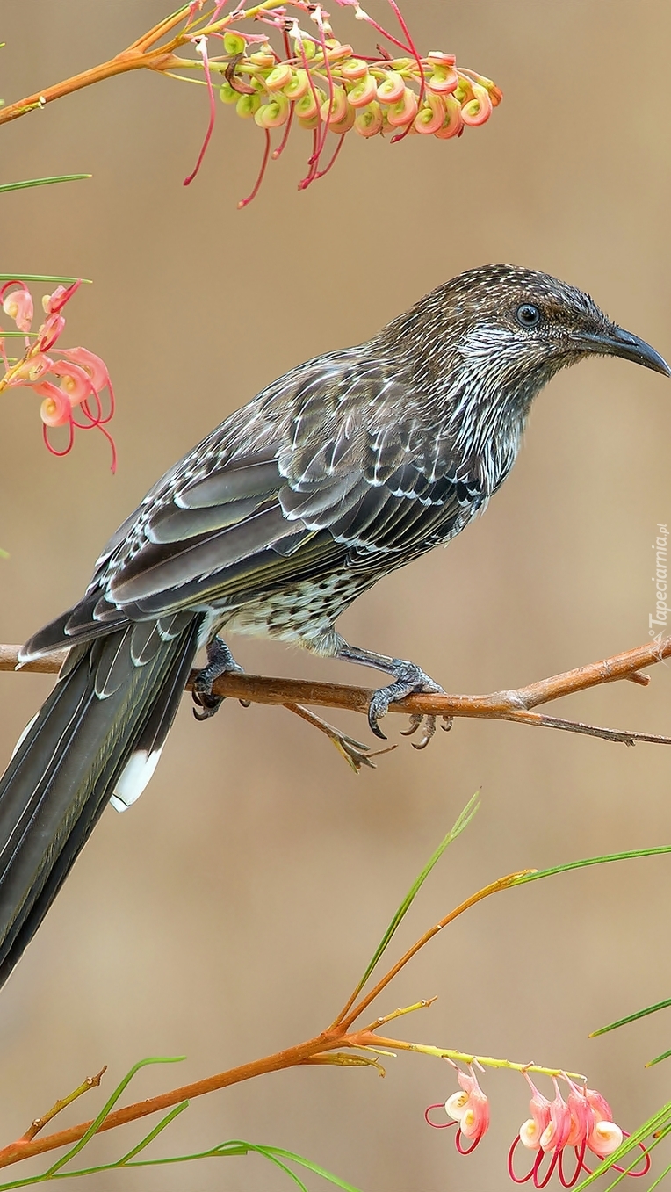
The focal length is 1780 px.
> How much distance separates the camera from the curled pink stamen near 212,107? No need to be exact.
49 centimetres
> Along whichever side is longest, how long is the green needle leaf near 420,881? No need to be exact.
7 centimetres
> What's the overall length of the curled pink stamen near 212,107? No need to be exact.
4 centimetres
